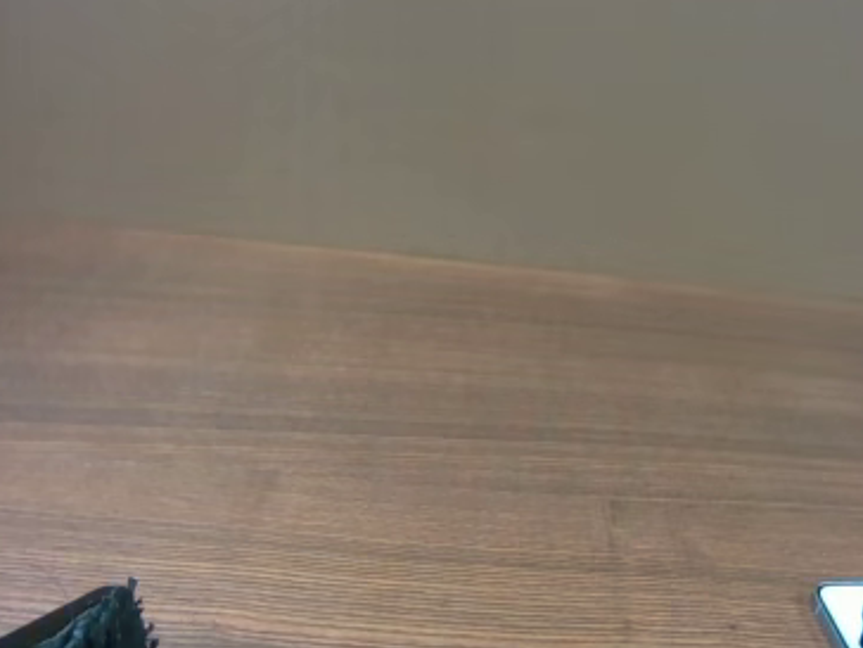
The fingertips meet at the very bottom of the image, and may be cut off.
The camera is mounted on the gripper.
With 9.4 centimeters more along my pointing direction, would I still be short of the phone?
Yep.

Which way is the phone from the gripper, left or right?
right

